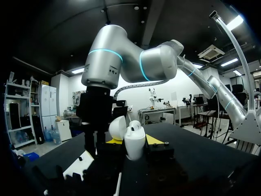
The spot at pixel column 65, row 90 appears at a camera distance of 2.84 m.
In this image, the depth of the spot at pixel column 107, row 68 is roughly 0.16 m.
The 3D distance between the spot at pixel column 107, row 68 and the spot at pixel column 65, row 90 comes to 4.13 m.
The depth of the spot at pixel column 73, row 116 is 2.35 m.
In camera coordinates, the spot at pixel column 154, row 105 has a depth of 2.78 m.
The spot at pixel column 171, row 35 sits 2.21 m from the camera.
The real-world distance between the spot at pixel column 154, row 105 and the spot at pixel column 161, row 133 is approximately 2.37 m.
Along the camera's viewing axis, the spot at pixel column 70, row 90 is 3.07 m out.
